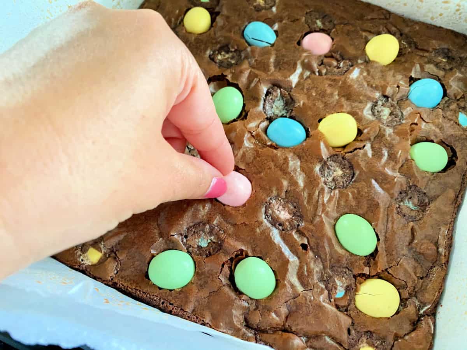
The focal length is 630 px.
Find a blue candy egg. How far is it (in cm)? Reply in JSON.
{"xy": [286, 132], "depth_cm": 32.3}
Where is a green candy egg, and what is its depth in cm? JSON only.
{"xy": [171, 269], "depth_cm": 30.3}
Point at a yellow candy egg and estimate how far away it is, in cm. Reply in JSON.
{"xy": [377, 298], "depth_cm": 30.3}
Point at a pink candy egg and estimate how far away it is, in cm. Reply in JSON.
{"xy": [236, 189], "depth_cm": 31.1}
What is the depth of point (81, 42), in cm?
23.6
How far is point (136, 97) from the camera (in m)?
0.23
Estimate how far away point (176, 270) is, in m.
0.30
